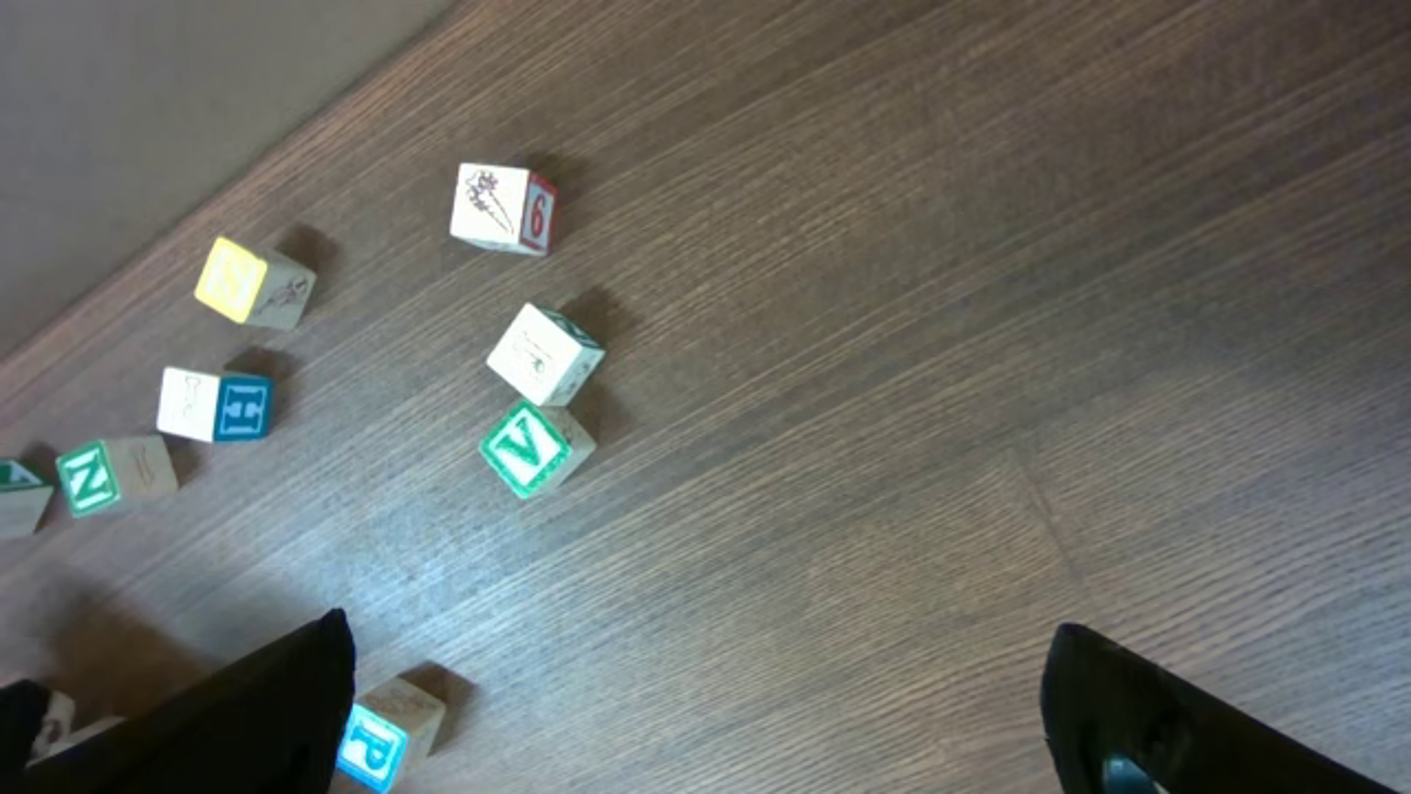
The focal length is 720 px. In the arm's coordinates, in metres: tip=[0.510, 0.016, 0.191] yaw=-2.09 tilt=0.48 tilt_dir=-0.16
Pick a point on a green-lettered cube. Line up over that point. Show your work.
Green-lettered cube: pixel (536, 444)
Where the gripper would land: (789, 492)
Error right in the picture ≈ -0.096 m
Error up in the picture ≈ 0.019 m
Picture right, in the arm's axes = (cos(yaw), sin(yaw)) = (cos(-2.09), sin(-2.09)) = (-0.496, -0.868)
Picture up, in the arm's axes = (-sin(yaw), cos(yaw)) = (0.868, -0.496)
Move = error right * picture right + error up * picture up = -0.096 * (-0.496, -0.868) + 0.019 * (0.868, -0.496) = (0.064, 0.074) m
New position = tip + move = (0.510, 0.016) + (0.064, 0.074) = (0.574, 0.090) m
Distance to move = sqrt(0.064^2 + 0.074^2) = 0.098 m
Lined up before the move (within 0.02 m)? 0.098 >= 0.02, so no
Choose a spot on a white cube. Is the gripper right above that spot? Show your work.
White cube: pixel (501, 210)
Where the gripper would land: (789, 492)
Error right in the picture ≈ -0.111 m
Error up in the picture ≈ 0.111 m
Picture right, in the arm's axes = (cos(yaw), sin(yaw)) = (cos(-2.09), sin(-2.09)) = (-0.496, -0.868)
Picture up, in the arm's axes = (-sin(yaw), cos(yaw)) = (0.868, -0.496)
Move = error right * picture right + error up * picture up = -0.111 * (-0.496, -0.868) + 0.111 * (0.868, -0.496) = (0.151, 0.041) m
New position = tip + move = (0.510, 0.016) + (0.151, 0.041) = (0.661, 0.057) m
Distance to move = sqrt(0.151^2 + 0.041^2) = 0.156 m
Lined up (within 0.02 m)? 0.156 >= 0.02, so no
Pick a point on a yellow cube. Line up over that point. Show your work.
Yellow cube: pixel (256, 285)
Where the gripper would land: (789, 492)
Error right in the picture ≈ -0.225 m
Error up in the picture ≈ 0.084 m
Picture right, in the arm's axes = (cos(yaw), sin(yaw)) = (cos(-2.09), sin(-2.09)) = (-0.496, -0.868)
Picture up, in the arm's axes = (-sin(yaw), cos(yaw)) = (0.868, -0.496)
Move = error right * picture right + error up * picture up = -0.225 * (-0.496, -0.868) + 0.084 * (0.868, -0.496) = (0.185, 0.154) m
New position = tip + move = (0.510, 0.016) + (0.185, 0.154) = (0.695, 0.170) m
Distance to move = sqrt(0.185^2 + 0.154^2) = 0.241 m
Lined up before the move (within 0.02 m)? 0.241 >= 0.02, so no
